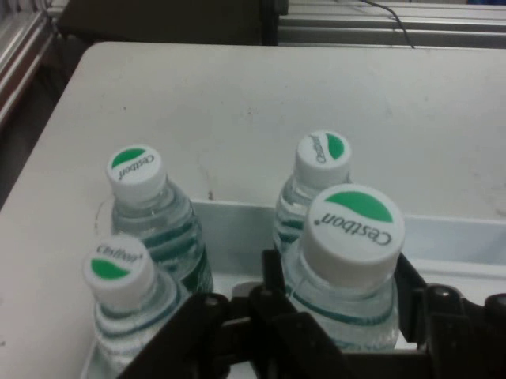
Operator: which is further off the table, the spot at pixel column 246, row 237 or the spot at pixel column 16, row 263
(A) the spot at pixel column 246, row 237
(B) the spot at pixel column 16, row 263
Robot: (A) the spot at pixel column 246, row 237
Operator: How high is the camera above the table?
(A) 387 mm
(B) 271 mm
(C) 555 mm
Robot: (A) 387 mm
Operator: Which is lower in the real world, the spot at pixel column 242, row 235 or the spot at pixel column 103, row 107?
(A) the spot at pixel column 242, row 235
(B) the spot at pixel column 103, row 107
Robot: (B) the spot at pixel column 103, row 107
